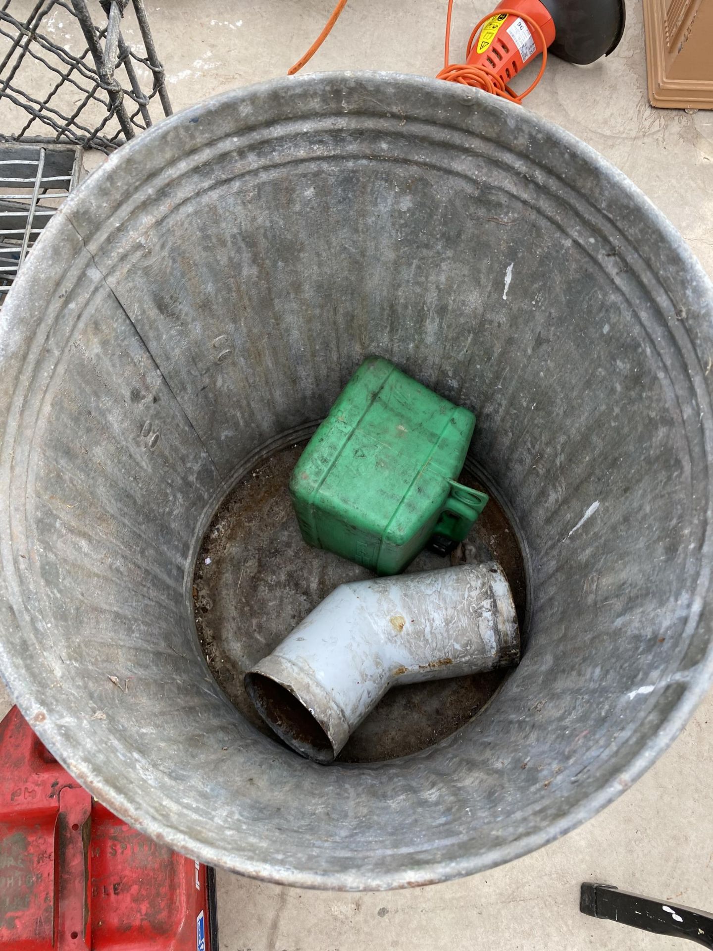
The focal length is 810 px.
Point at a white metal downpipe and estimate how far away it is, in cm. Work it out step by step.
Location: (382, 650)
Edges: (259, 709), (510, 591)
Size in pixels = sqrt((510 - 259)^2 + (709 - 591)^2) = 277 px
Actual size: about 30.1 cm
Distance from the camera = focal length * actual size / size in pixels = 810 * 30.1 / 277 = 88.0 cm
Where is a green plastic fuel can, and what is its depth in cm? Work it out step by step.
Location: (385, 473)
Edges: (364, 564), (410, 378)
Size in pixels = sqrt((410 - 364)^2 + (564 - 378)^2) = 192 px
Actual size: about 21.3 cm
Distance from the camera = focal length * actual size / size in pixels = 810 * 21.3 / 192 = 89.9 cm
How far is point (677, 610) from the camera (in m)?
0.693
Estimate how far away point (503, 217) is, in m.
0.816
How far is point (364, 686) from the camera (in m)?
0.857
